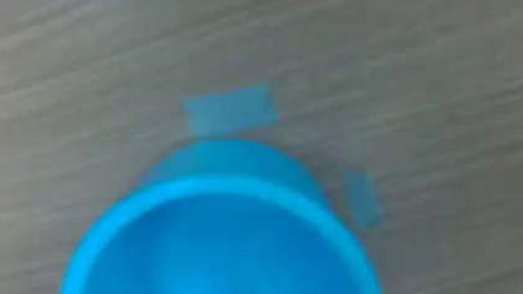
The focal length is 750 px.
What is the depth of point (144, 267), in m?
0.292
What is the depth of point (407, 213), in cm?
29.7
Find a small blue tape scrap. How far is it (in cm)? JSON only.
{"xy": [217, 113], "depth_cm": 29.1}
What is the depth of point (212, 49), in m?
0.284
